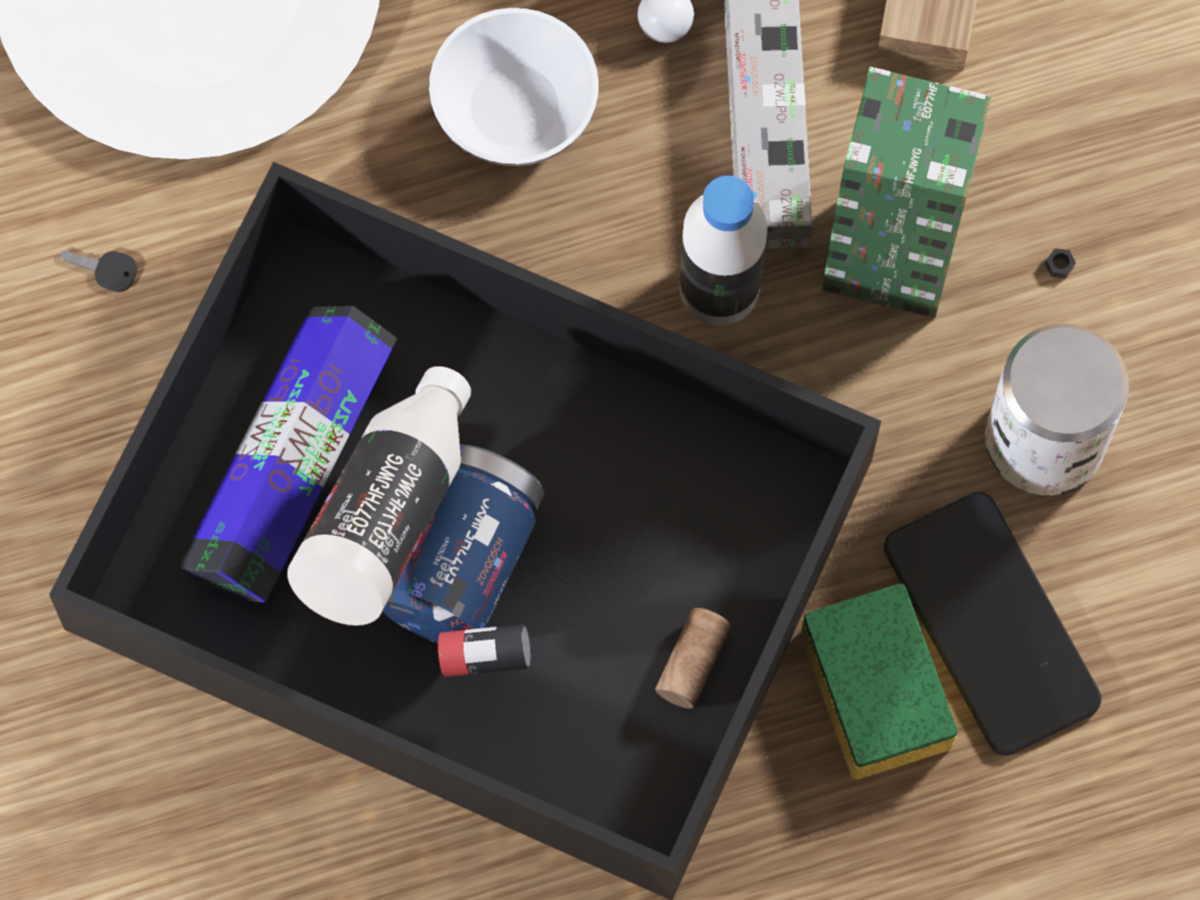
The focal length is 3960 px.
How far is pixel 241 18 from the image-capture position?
250.2 cm

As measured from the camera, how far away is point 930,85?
2281mm

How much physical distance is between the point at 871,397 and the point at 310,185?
0.367 metres

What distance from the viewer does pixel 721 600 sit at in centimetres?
238.4

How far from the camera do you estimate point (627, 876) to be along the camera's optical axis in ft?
7.614

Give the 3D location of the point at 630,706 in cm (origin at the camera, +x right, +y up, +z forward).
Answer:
(1.8, -15.3, 236.3)

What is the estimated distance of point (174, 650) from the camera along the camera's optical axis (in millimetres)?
2297

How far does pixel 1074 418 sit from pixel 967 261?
0.185 metres

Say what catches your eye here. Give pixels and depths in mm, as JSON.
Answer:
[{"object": "phone", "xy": [992, 623], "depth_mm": 2376}, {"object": "nut", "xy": [1063, 255], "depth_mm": 2454}]

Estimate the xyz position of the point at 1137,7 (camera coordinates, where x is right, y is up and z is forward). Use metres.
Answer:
(0.341, 0.281, 2.514)

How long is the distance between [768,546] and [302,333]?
1.021ft

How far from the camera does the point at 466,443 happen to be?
2.414 meters

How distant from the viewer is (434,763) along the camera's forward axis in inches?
89.64

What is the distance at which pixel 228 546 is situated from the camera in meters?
2.332

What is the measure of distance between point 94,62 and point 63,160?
0.218ft

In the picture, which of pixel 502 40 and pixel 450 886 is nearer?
pixel 450 886
